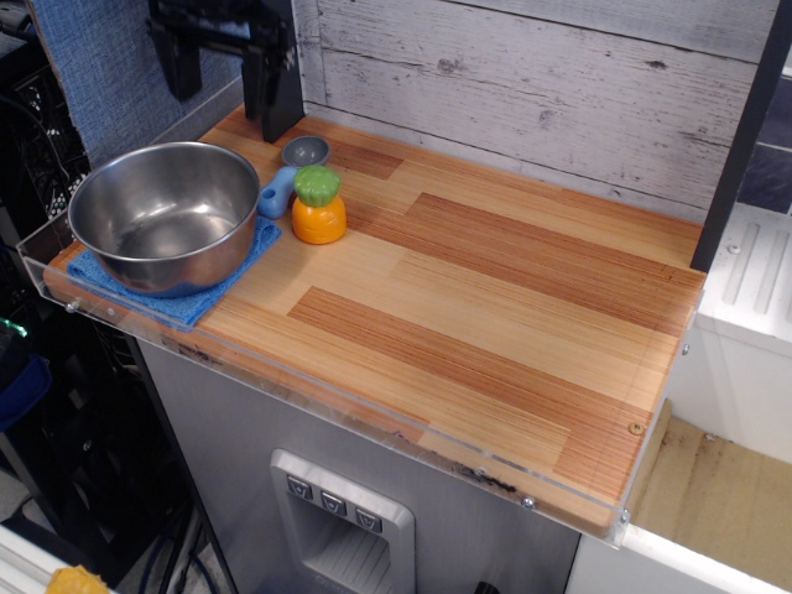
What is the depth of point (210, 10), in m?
0.451
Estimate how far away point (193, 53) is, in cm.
49.9
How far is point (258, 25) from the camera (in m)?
0.449
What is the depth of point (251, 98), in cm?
47.6
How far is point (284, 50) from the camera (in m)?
0.460
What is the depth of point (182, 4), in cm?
46.1
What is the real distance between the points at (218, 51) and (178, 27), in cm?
3.0
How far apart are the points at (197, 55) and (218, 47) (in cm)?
3.8
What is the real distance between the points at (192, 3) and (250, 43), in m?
0.040
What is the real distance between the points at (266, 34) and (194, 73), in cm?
7.3
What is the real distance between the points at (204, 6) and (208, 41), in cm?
2.6
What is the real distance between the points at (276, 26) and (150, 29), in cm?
9.6
